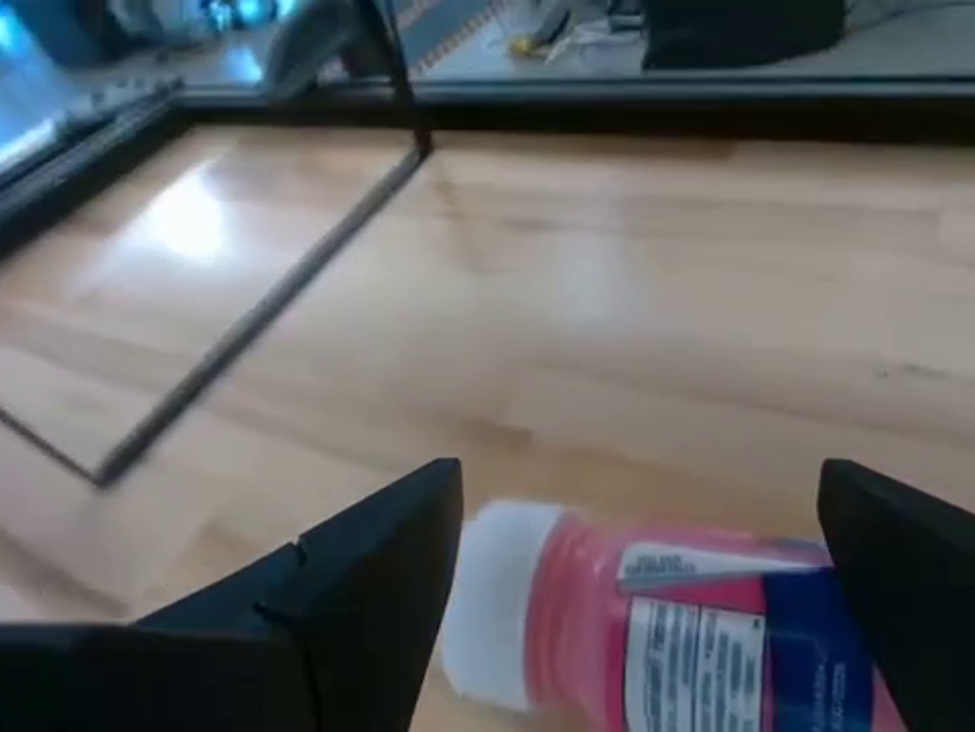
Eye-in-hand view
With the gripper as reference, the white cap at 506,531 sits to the left.
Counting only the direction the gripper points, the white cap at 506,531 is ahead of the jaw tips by 1.6 cm.
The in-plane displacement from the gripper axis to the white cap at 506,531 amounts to 2.6 cm to the left and 2.1 cm down.
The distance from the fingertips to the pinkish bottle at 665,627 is 2.4 cm.
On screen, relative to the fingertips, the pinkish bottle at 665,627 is lower.
